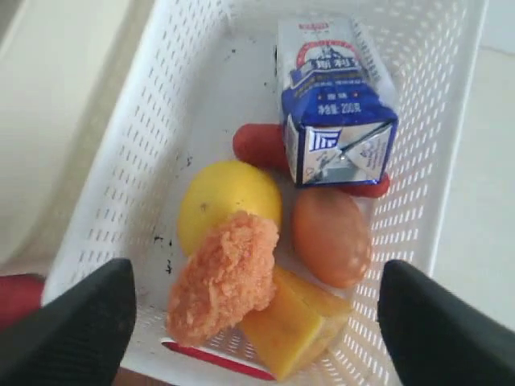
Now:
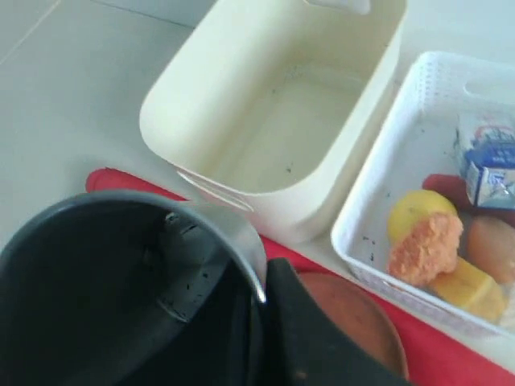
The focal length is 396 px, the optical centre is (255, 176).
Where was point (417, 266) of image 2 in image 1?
[209, 314]
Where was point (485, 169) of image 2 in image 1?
[308, 129]
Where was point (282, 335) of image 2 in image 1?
on the gripper
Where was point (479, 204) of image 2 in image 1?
[305, 181]
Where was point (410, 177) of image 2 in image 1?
[219, 128]
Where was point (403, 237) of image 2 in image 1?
[188, 261]
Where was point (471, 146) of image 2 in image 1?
[289, 83]
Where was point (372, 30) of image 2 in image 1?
out of view
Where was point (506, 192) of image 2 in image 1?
[342, 159]
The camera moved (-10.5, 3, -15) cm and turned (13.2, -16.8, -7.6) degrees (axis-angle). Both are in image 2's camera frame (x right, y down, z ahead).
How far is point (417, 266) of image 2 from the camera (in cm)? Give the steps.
In image 1: (209, 314)
Lens distortion: small
Corrected for the turn = (209, 314) rotated by (-13.2, 16.8, 7.6) degrees = (301, 428)
Parallax in y = 428 − 266 = 162 px
Pixels from centre = 428 − 176 = 252 px
Depth = (focal length × move down − pixels from centre × move ahead) / parallax = (396 × 3 − 252 × (-15)) / 162 = (1188 − (-3780)) / 162 = 4968 / 162 = 30.7 cm
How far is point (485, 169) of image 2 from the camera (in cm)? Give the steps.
In image 1: (308, 129)
Lens distortion: small
Corrected for the turn = (308, 129) rotated by (-13.2, 16.8, 7.6) degrees = (435, 237)
Parallax in y = 237 − 169 = 68 px
Pixels from centre = 237 − 176 = 61 px
Depth = (focal length × move down − pixels from centre × move ahead) / parallax = (396 × 3 − 61 × (-15)) / 68 = (1188 − (-915)) / 68 = 2103 / 68 = 30.9 cm
